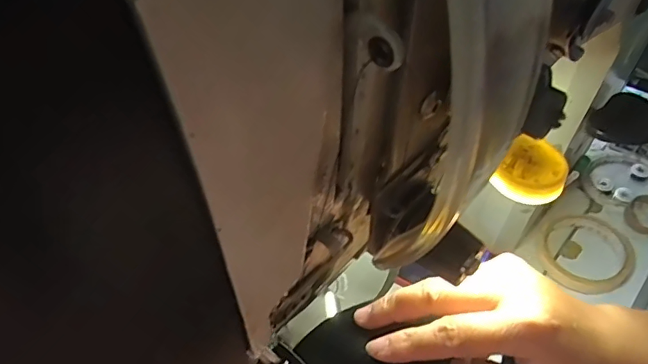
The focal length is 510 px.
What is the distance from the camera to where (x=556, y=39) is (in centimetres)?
17.2

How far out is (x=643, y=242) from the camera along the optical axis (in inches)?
19.32

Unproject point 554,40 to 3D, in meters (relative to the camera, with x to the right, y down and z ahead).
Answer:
(0.083, -0.051, 0.173)

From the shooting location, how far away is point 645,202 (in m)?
0.512

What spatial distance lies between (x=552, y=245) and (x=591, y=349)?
0.303 meters

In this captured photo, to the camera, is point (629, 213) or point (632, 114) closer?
point (632, 114)

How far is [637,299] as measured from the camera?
478 millimetres

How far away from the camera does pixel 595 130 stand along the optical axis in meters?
0.333

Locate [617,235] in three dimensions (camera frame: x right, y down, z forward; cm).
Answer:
(29.9, 5.4, 49.2)

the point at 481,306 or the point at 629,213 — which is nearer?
the point at 481,306

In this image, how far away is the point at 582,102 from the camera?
336 millimetres

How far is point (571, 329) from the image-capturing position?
23.6 cm

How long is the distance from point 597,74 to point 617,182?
302mm

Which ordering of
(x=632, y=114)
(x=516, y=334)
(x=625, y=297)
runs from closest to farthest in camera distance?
1. (x=516, y=334)
2. (x=632, y=114)
3. (x=625, y=297)

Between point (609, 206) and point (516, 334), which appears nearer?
point (516, 334)

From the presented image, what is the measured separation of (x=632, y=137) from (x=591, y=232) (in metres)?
0.210

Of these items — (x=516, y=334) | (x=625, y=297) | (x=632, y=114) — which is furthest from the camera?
(x=625, y=297)

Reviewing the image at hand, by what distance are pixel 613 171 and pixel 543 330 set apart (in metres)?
0.407

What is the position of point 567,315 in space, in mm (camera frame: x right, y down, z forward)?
(120, 65, 240)

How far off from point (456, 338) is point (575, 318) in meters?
0.063

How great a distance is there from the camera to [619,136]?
0.328 m

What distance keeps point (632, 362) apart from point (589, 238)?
0.286m

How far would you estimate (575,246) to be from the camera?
0.509 meters
